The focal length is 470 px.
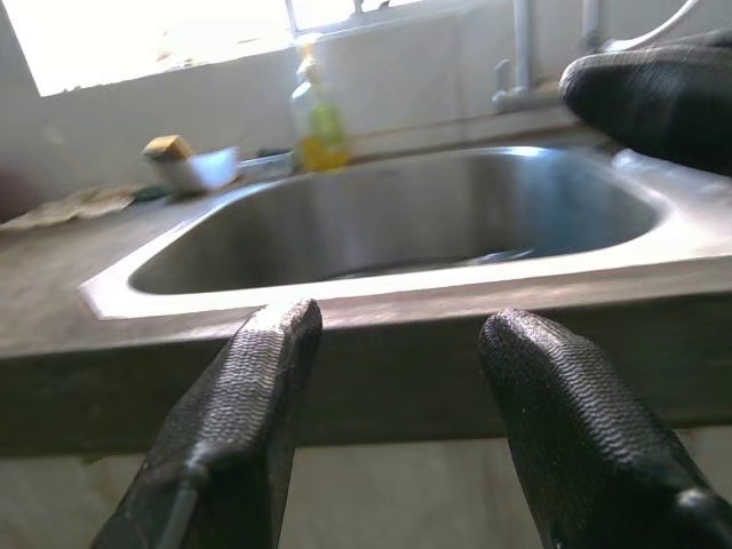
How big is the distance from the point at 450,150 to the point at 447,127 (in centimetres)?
3.7

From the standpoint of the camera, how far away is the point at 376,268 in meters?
0.763

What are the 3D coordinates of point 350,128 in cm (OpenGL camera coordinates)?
(-2.8, 23.3, -75.4)

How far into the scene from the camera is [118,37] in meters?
0.921

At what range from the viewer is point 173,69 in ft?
2.514

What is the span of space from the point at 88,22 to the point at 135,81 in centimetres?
23.6

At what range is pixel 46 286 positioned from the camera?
1.316 feet

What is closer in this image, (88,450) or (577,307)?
(577,307)

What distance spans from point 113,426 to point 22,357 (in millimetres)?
67

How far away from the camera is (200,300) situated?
1.003 ft

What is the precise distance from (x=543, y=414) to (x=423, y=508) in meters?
0.270

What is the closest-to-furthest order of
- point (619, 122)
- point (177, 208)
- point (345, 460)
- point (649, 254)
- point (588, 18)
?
point (619, 122) → point (649, 254) → point (345, 460) → point (588, 18) → point (177, 208)

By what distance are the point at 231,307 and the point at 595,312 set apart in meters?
0.202

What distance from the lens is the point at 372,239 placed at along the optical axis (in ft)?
2.469

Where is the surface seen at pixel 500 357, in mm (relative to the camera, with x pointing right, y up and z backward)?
(27, -17, -94)

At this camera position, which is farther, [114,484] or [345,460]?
[114,484]

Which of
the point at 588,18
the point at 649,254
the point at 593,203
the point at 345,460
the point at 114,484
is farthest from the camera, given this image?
the point at 588,18

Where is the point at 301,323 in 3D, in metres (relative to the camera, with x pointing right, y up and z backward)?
(-0.012, -0.009, -0.085)

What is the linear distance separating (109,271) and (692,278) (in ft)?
1.408

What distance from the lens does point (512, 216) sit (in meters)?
0.654

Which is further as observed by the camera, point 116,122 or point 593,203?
point 116,122

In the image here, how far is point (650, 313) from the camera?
21.1cm

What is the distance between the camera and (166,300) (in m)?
0.318
